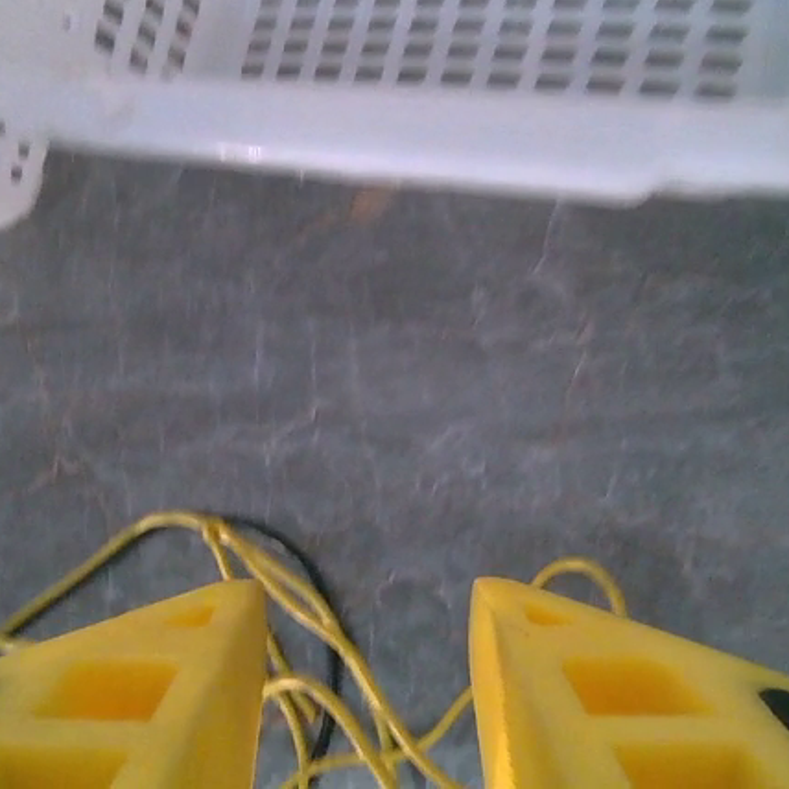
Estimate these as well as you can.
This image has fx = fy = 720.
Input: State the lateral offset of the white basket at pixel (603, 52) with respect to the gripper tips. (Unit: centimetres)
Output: 7.3 cm to the right
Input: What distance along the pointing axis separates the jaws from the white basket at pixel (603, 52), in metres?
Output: About 0.172 m
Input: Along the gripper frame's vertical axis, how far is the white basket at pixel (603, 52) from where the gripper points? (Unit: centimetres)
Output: 5.6 cm up
